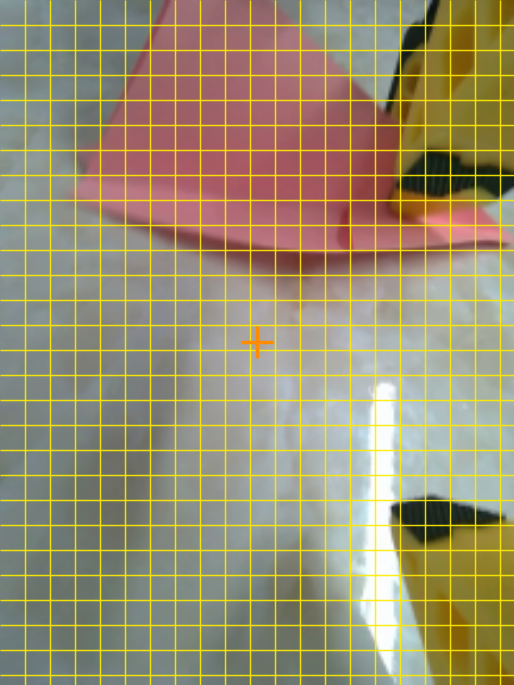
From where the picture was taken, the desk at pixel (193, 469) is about 0.113 metres away.
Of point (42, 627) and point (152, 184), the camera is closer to point (42, 627).
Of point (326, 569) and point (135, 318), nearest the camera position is point (326, 569).
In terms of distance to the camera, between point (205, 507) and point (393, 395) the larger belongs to point (393, 395).
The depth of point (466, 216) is 0.215 metres.
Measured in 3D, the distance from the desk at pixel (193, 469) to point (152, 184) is 0.114 metres.
